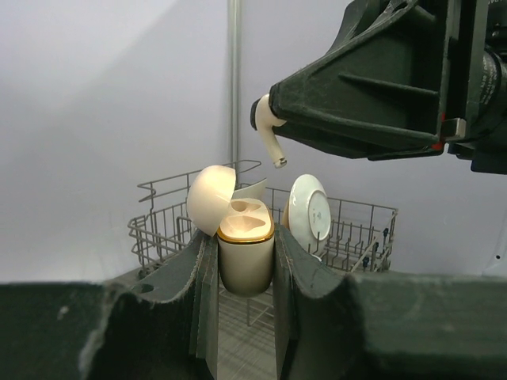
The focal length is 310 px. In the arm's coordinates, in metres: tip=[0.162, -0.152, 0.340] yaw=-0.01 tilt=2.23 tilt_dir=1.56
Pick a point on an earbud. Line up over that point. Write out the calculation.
Earbud: pixel (266, 120)
Spot straight below the gripper: (247, 229)
Offset right in the picture ≈ 0.009 m
Offset up in the picture ≈ -0.002 m
Picture right, in the arm's axes = (cos(yaw), sin(yaw)) = (cos(-0.01), sin(-0.01)) = (1.000, -0.010)
Picture up, in the arm's axes = (-sin(yaw), cos(yaw)) = (0.010, 1.000)
Move = offset right × picture right + offset up × picture up = 0.009 × (1.000, -0.010) + (-0.002) × (0.010, 1.000) = (0.009, -0.002) m
Goal = tip + move = (0.162, -0.152) + (0.009, -0.002) = (0.171, -0.154) m
Length of the move = √(0.009² + (-0.002)²) = 0.009 m
Lined up before the move (within 0.02 m)? 0.009 < 0.02, so yes
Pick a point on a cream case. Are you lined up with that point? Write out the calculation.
Cream case: pixel (242, 223)
Spot straight below the gripper: (247, 229)
Offset right in the picture ≈ -0.002 m
Offset up in the picture ≈ -0.027 m
Picture right, in the arm's axes = (cos(yaw), sin(yaw)) = (cos(-0.01), sin(-0.01)) = (1.000, -0.010)
Picture up, in the arm's axes = (-sin(yaw), cos(yaw)) = (0.010, 1.000)
Move = offset right × picture right + offset up × picture up = -0.002 × (1.000, -0.010) + (-0.027) × (0.010, 1.000) = (-0.002, -0.027) m
Goal = tip + move = (0.162, -0.152) + (-0.002, -0.027) = (0.160, -0.179) m
Length of the move = √((-0.002)² + (-0.027)²) = 0.027 m
Lined up (within 0.02 m)? 0.027 ≥ 0.02, so no
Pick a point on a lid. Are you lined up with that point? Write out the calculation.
Lid: pixel (211, 189)
Spot straight below the gripper: (247, 229)
Offset right in the picture ≈ -0.012 m
Offset up in the picture ≈ -0.035 m, ignoring height (the point only appears above the landing spot because of the viewpoint)
Picture right, in the arm's axes = (cos(yaw), sin(yaw)) = (cos(-0.01), sin(-0.01)) = (1.000, -0.010)
Picture up, in the arm's axes = (-sin(yaw), cos(yaw)) = (0.010, 1.000)
Move = offset right × picture right + offset up × picture up = -0.012 × (1.000, -0.010) + (-0.035) × (0.010, 1.000) = (-0.012, -0.035) m
Goal = tip + move = (0.162, -0.152) + (-0.012, -0.035) = (0.150, -0.187) m
Length of the move = √((-0.012)² + (-0.035)²) = 0.037 m
Lined up (within 0.02 m)? 0.037 ≥ 0.02, so no
